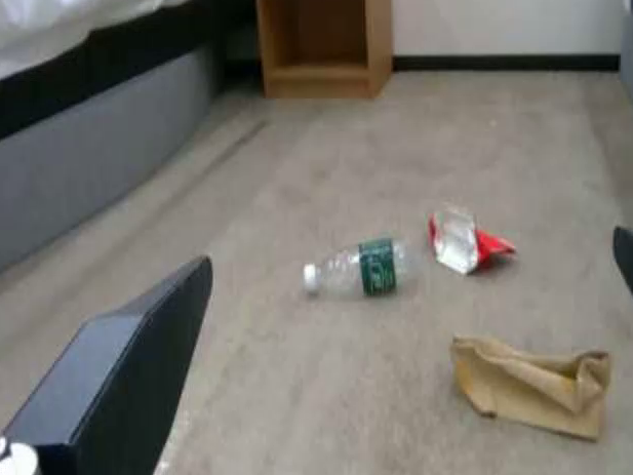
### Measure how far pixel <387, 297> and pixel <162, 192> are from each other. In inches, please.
26.2 in or so.

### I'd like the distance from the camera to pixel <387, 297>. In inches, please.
It's roughly 32.0 in from the lens.

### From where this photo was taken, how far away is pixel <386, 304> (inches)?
Its depth is about 31.4 in.

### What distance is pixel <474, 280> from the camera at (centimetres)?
81.8 cm or so.

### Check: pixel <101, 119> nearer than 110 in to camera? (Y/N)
Y

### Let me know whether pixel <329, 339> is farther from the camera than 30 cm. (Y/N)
Y

